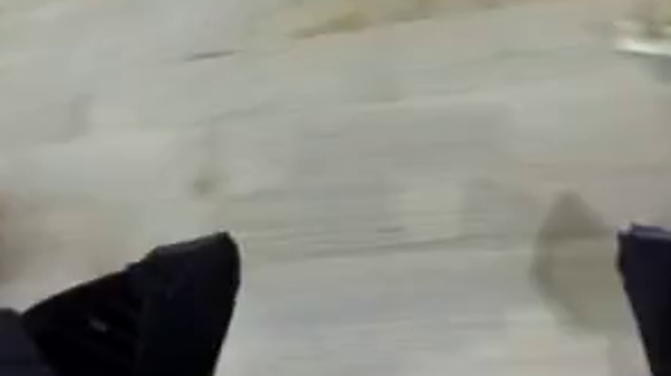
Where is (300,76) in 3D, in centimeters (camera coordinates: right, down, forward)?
(-2.1, -6.9, 52.2)

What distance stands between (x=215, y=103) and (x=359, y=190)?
4.47 inches

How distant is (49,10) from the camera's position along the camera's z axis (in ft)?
1.961

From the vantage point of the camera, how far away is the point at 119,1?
0.576 meters

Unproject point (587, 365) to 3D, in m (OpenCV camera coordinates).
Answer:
(0.138, 0.098, 0.445)

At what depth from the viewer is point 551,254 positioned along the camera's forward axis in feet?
1.496

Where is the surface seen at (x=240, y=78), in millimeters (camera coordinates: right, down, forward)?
(-59, -69, 537)

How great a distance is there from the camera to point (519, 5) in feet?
1.543

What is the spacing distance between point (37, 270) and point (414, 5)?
0.312m

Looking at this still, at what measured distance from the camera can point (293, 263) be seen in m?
0.517

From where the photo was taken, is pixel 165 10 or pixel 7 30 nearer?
pixel 165 10

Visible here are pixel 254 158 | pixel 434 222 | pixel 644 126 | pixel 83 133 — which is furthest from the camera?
pixel 83 133

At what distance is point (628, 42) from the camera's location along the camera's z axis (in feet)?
1.444

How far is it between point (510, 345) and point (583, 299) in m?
0.049

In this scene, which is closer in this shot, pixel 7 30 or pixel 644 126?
pixel 644 126

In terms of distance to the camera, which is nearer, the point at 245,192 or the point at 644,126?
the point at 644,126

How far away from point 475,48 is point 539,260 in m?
0.128

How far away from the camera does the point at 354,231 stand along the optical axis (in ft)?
1.648

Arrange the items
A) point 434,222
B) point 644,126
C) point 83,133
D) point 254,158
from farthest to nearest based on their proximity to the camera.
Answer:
point 83,133 > point 254,158 > point 434,222 > point 644,126

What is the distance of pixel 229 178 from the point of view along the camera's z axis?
537 millimetres

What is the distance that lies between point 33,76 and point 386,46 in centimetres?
25.8

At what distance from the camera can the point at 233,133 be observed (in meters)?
0.538

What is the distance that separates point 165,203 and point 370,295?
0.152 metres
